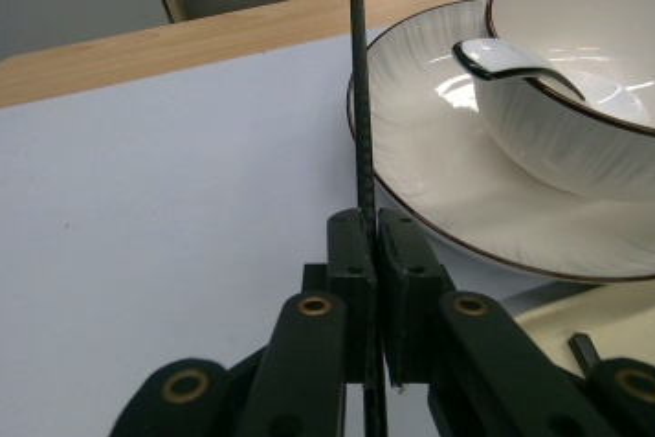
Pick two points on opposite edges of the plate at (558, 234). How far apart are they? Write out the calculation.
Real size: about 16.2 cm
Edges: (372, 44), (642, 278)
Size in pixels = sqrt((642 - 372)^2 + (278 - 44)^2) = 357 px
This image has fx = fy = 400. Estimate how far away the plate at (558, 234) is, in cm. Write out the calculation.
Depth = focal length * real size / size in pixels = 400 * 16.2 / 357 = 18.2 cm
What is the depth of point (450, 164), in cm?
19.6
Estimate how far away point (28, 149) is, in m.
0.22
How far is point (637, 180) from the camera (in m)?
0.13
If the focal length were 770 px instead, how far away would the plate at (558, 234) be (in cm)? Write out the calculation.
Depth = focal length * real size / size in pixels = 770 * 16.2 / 357 = 34.9 cm
